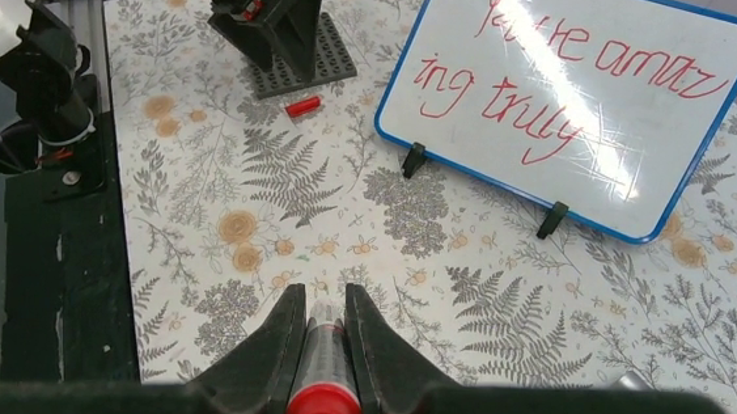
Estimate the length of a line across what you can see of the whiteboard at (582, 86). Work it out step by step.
True size ~ 29.7 cm
Edge pixels: (418, 17), (709, 140)
Apparent size = sqrt((709 - 418)**2 + (140 - 17)**2) = 316 px
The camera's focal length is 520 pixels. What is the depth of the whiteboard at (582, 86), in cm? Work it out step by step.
Distance from the camera = focal length * true size / apparent size = 520 * 29.7 / 316 = 48.9 cm
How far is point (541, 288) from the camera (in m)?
0.48
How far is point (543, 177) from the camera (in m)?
0.50
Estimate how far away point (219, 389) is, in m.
0.08
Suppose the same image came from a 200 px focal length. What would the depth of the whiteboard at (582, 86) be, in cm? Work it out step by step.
Distance from the camera = focal length * true size / apparent size = 200 * 29.7 / 316 = 18.8 cm
